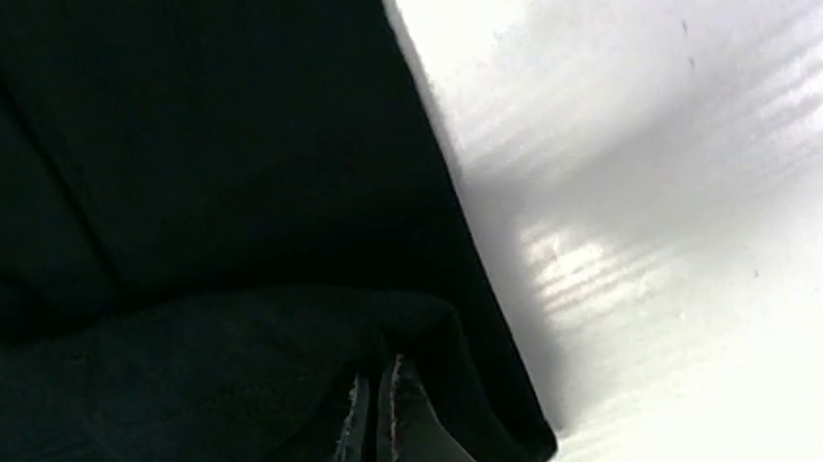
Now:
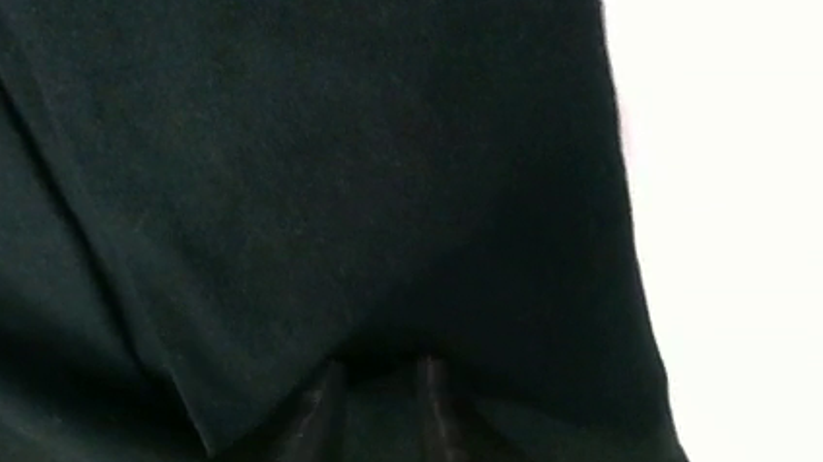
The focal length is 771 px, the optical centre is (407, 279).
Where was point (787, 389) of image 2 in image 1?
[608, 352]
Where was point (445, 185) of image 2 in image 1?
[341, 226]
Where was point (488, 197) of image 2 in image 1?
[370, 231]
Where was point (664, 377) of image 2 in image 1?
[520, 352]
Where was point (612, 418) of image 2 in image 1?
[490, 387]
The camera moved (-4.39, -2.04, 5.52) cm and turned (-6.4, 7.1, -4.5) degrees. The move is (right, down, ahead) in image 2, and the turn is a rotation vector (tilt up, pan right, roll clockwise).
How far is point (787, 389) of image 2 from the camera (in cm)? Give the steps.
In image 1: (608, 352)
Lens distortion: small
With the camera's turn undone = (608, 352) rotated by (6.4, -7.1, 4.5) degrees = (505, 276)
Disparity in x = 505 - 787 = -282 px
Pixels from centre = 505 - 407 = 98 px
Depth = (focal length × move right - pixels from centre × move ahead) / disparity = (771 × (-4.39) - 98 × 5.52) / (-282) = (-3384.69 - 540.96) / (-282) = -3925.65 / (-282) = 13.9 cm
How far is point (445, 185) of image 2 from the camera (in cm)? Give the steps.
In image 1: (341, 226)
Lens distortion: small
With the camera's turn undone = (341, 226) rotated by (6.4, -7.1, 4.5) degrees = (250, 128)
Disparity in x = 250 - 445 = -195 px
Pixels from centre = 250 - 407 = -157 px
Depth = (focal length × move right - pixels from centre × move ahead) / disparity = (771 × (-4.39) - (-157) × 5.52) / (-195) = (-3384.69 - (-866.64)) / (-195) = -2518.05 / (-195) = 12.9 cm
